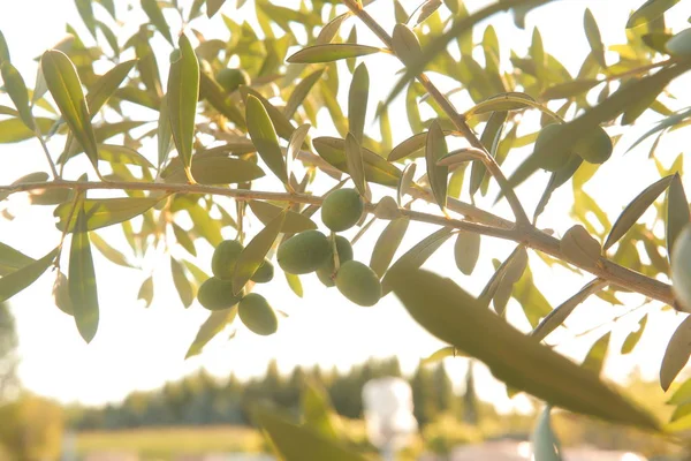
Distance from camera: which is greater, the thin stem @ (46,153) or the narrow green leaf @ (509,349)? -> The thin stem
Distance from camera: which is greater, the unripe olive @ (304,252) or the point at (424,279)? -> The unripe olive @ (304,252)
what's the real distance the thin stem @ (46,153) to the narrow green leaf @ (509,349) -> Approx. 9.6 inches
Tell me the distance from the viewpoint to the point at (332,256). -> Approx. 16.4 inches
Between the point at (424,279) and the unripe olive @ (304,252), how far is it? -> Approx. 6.2 inches
